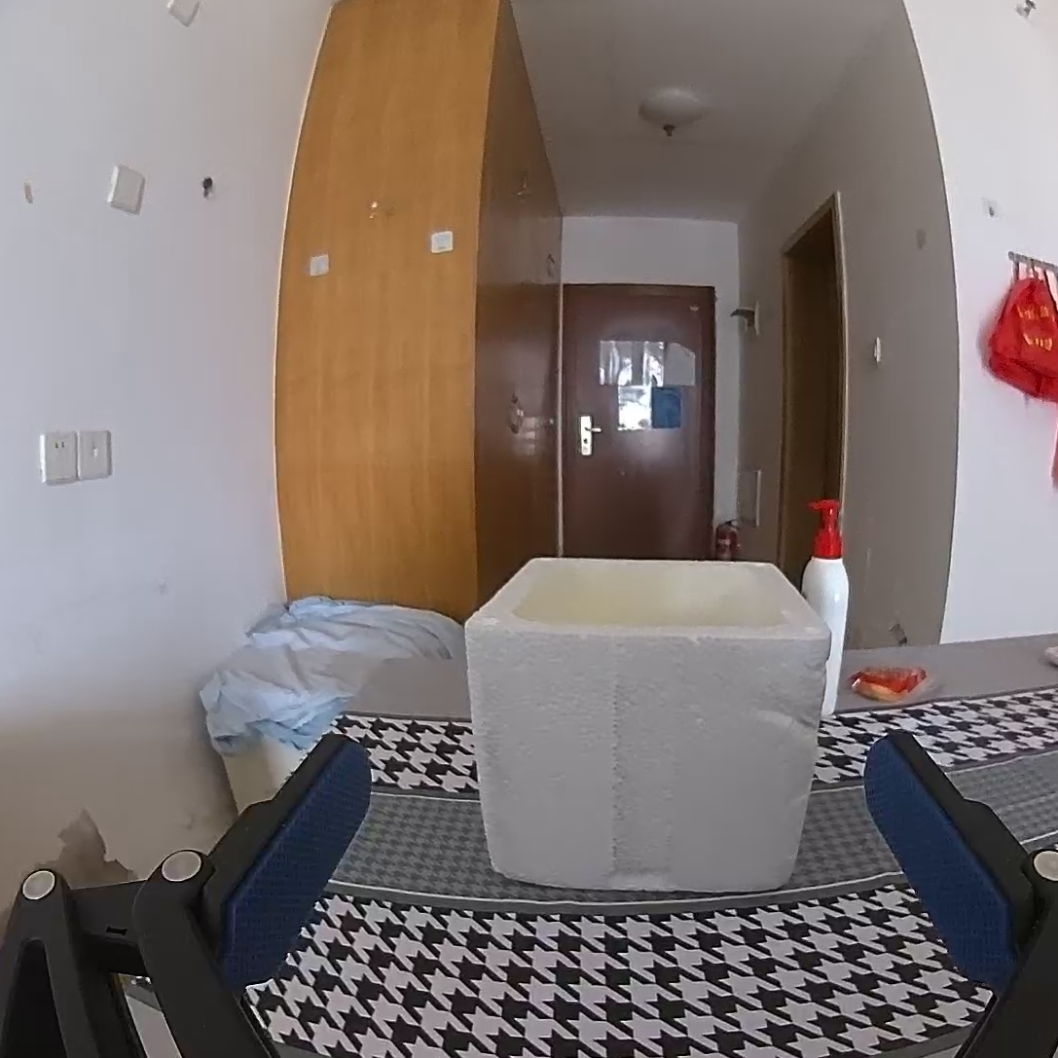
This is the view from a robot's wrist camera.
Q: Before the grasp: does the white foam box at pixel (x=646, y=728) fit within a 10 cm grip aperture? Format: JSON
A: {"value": false}
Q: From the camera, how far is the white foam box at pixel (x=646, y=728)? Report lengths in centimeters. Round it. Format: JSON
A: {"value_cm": 28}
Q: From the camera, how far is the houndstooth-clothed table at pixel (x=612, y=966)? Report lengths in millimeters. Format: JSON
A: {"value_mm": 252}
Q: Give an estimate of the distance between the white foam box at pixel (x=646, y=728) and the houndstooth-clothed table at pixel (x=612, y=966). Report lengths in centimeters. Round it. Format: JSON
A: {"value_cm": 13}
